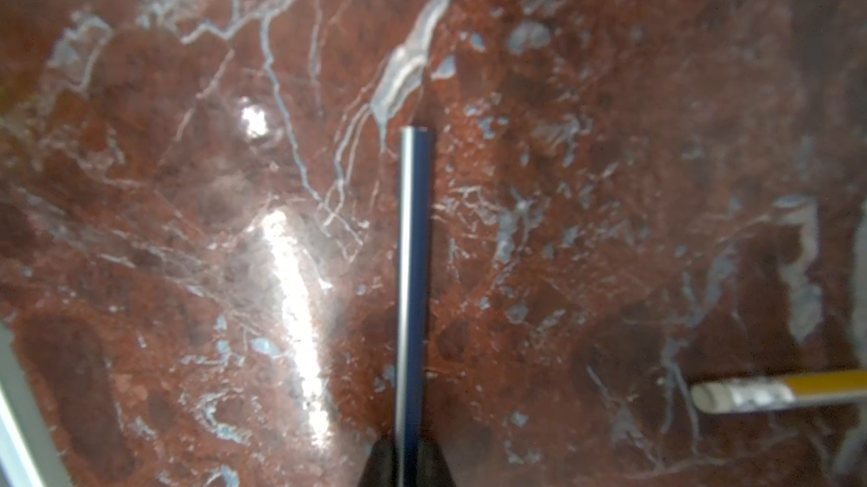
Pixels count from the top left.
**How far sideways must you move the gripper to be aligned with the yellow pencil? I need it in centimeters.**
9.5 centimeters right

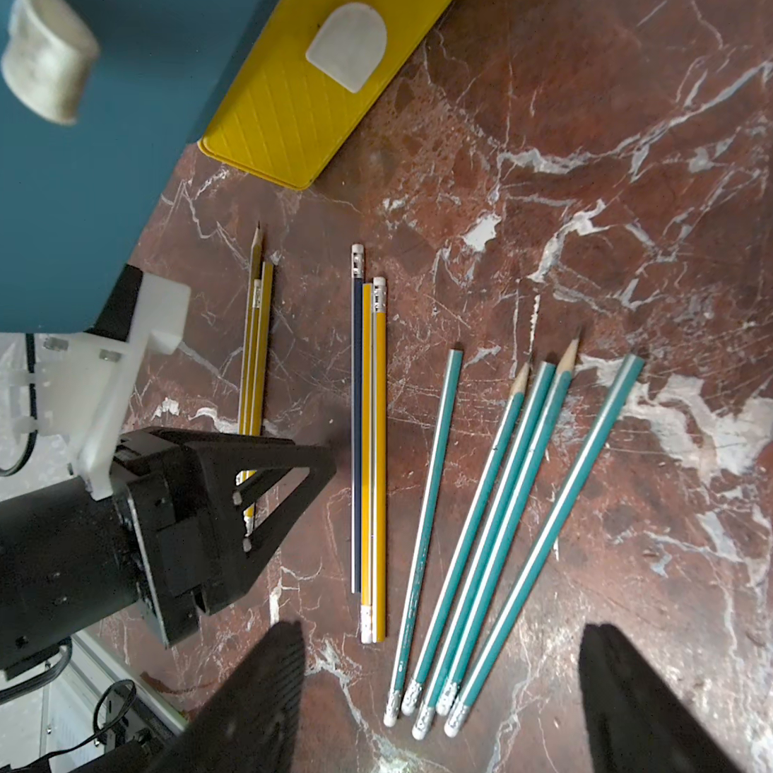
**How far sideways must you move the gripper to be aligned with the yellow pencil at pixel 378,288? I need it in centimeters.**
3.7 centimeters left

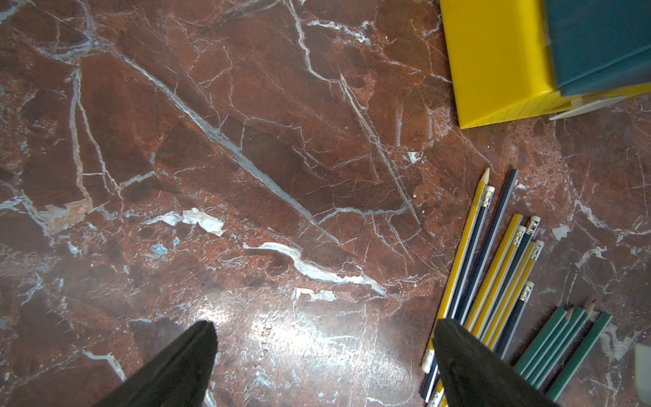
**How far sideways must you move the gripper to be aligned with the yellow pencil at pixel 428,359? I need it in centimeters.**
9.3 centimeters right

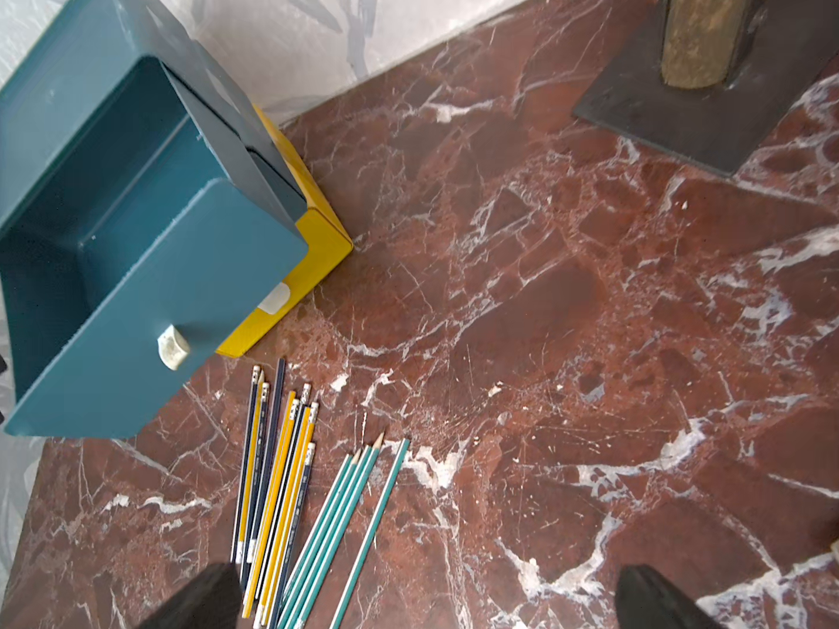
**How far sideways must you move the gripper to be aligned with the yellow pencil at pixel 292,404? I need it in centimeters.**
13.9 centimeters left

